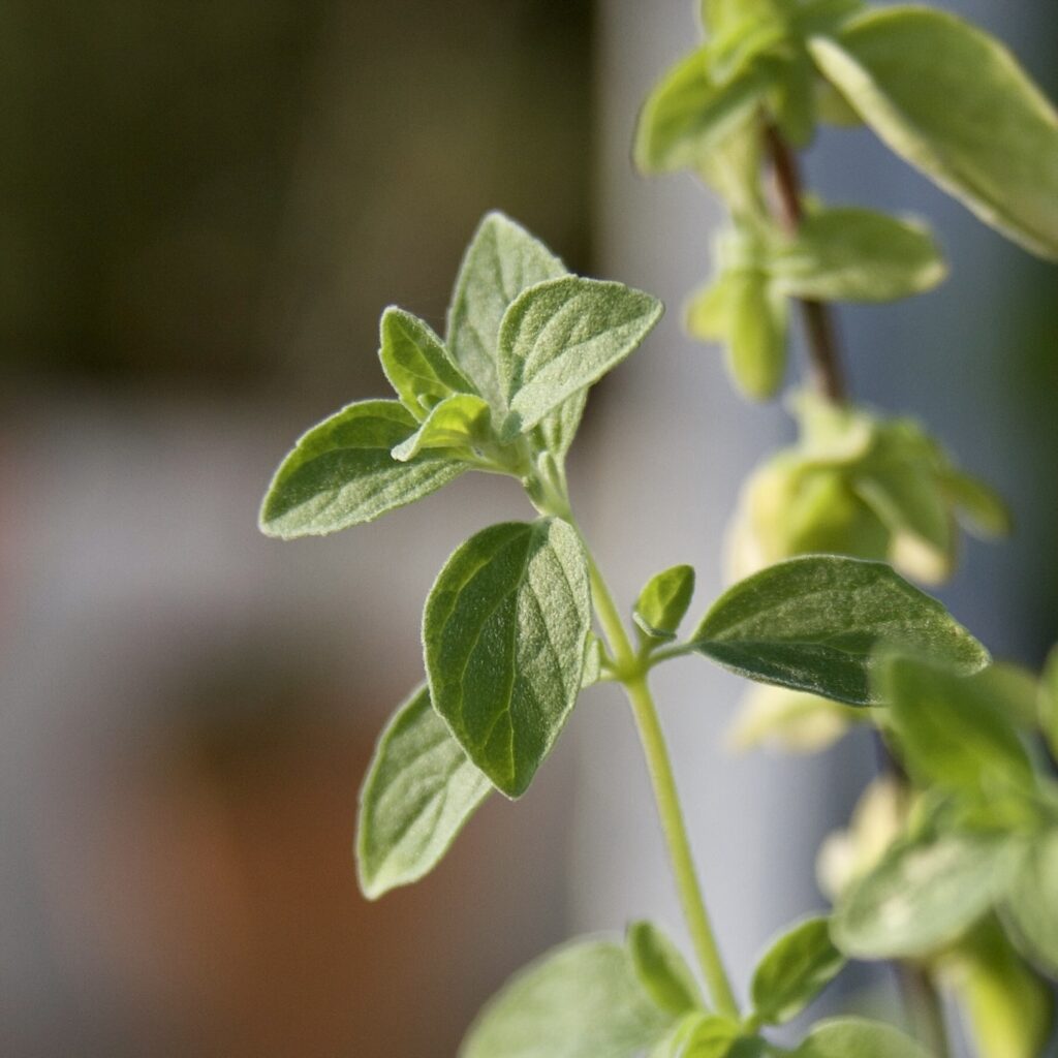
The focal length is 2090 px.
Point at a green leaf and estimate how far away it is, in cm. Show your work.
Pixel: (830, 627)
Edges: (698, 625), (984, 649)
Size in pixels = sqrt((984 - 698)^2 + (649 - 625)^2) = 287 px
Actual size ≈ 1.8 cm
Distance = focal length * actual size / size in pixels = 2090 * 1.8 / 287 = 13.1 cm
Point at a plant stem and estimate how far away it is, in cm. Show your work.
Pixel: (662, 795)
Edges: (582, 536), (725, 1015)
Size in pixels = sqrt((725 - 582)^2 + (1015 - 536)^2) = 500 px
Actual size ≈ 3.2 cm
Distance = focal length * actual size / size in pixels = 2090 * 3.2 / 500 = 13.4 cm
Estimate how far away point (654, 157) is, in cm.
16.8
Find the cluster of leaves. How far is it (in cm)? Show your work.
Pixel: (861, 496)
Edges: (742, 492), (1004, 504)
Size in pixels = sqrt((1004 - 742)^2 + (504 - 492)^2) = 262 px
Actual size ≈ 2.3 cm
Distance = focal length * actual size / size in pixels = 2090 * 2.3 / 262 = 18.3 cm
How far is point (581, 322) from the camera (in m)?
0.121
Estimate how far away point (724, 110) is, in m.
0.168
